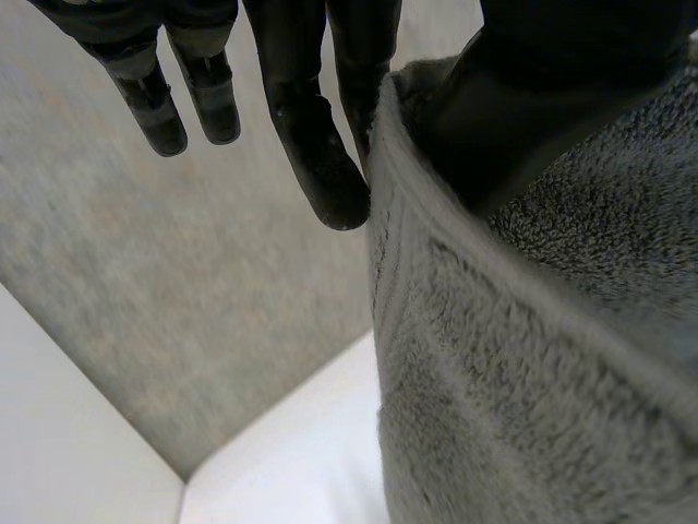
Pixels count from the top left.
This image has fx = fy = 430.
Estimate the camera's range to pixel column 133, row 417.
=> 689 mm
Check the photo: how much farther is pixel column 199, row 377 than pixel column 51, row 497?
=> 255 mm
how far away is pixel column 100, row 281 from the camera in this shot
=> 660 mm
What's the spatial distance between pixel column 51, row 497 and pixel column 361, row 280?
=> 511 mm
